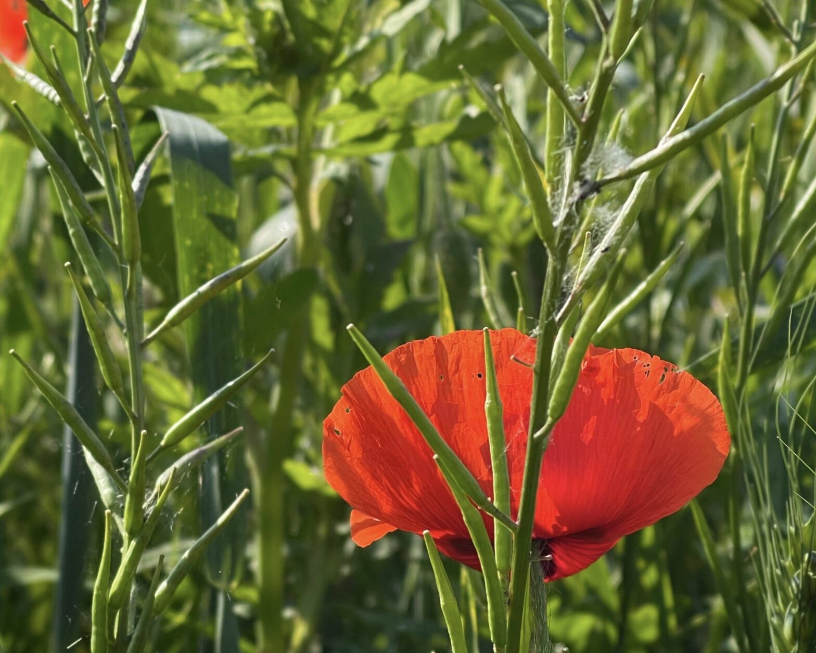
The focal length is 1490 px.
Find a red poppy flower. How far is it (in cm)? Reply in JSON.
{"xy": [584, 459], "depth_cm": 27.2}
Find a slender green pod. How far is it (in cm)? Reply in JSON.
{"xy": [498, 461], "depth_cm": 25.7}
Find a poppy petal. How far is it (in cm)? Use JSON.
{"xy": [625, 455], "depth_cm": 27.2}
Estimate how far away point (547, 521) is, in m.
0.283
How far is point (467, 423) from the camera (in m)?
0.276
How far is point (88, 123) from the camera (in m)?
0.295
